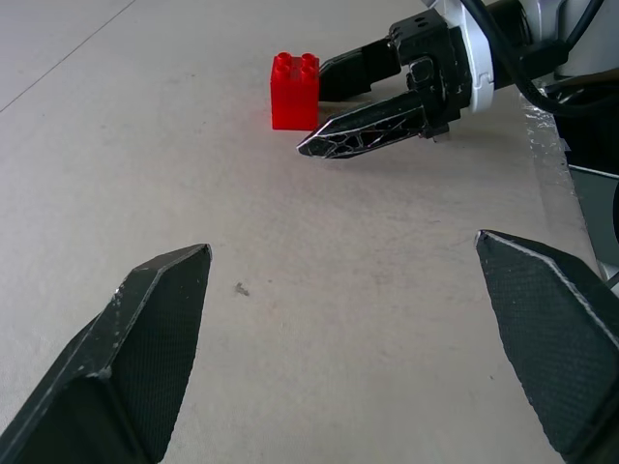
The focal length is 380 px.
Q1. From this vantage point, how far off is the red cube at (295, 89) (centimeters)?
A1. 23.8 cm

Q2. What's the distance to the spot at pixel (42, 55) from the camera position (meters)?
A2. 0.336 m

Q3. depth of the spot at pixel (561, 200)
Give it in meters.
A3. 0.211 m

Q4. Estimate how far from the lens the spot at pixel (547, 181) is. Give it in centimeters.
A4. 22.3 cm

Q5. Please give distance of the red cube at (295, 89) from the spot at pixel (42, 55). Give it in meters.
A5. 0.259 m

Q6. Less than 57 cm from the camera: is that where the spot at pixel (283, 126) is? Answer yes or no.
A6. yes

